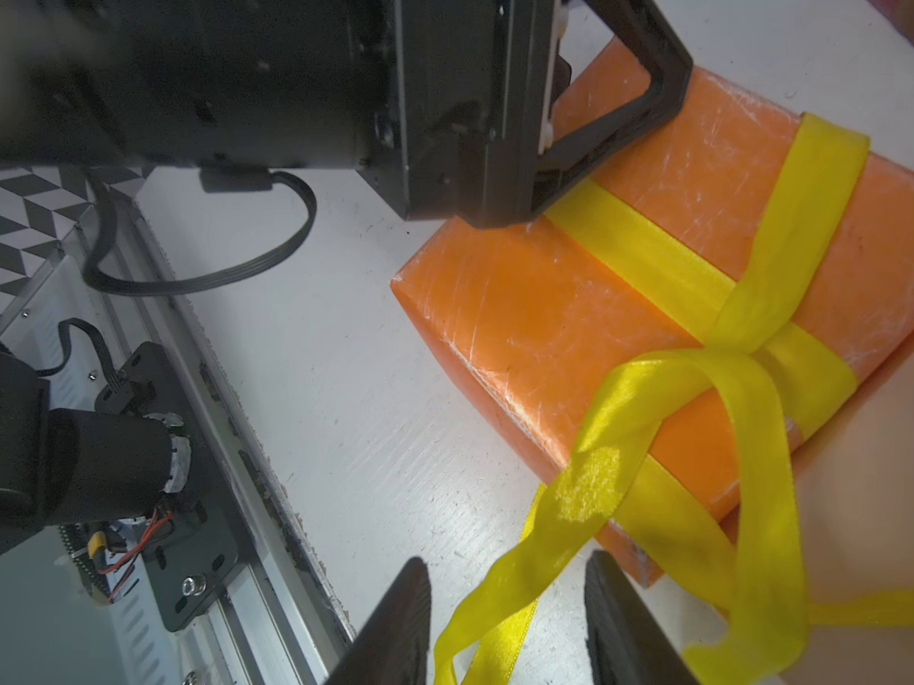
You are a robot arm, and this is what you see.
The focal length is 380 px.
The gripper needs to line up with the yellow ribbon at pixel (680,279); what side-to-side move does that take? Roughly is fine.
Right by 6 cm
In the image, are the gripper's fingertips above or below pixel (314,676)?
Above
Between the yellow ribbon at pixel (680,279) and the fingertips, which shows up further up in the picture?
The yellow ribbon at pixel (680,279)
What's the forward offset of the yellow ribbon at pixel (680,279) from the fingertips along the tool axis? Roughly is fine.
About 5 cm
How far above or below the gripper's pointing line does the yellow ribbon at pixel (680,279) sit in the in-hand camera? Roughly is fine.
Up by 5 cm
